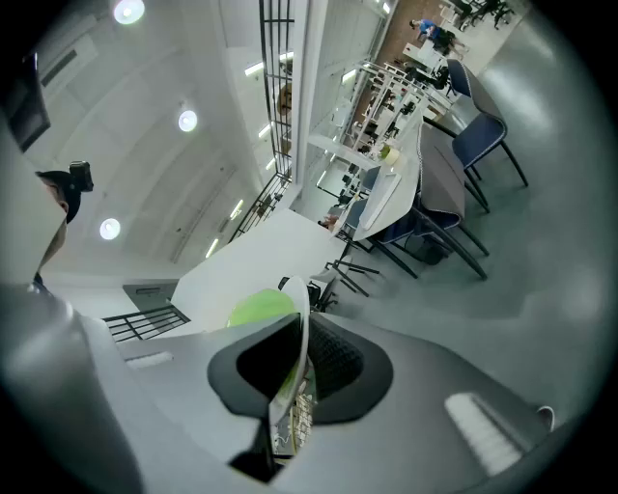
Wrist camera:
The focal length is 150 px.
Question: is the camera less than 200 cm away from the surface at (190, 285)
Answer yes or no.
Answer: No.

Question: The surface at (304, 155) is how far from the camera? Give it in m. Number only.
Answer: 4.184

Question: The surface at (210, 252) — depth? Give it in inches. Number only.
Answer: 269.8

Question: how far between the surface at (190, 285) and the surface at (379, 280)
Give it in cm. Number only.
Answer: 452.1

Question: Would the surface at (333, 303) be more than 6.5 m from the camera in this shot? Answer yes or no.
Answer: No.

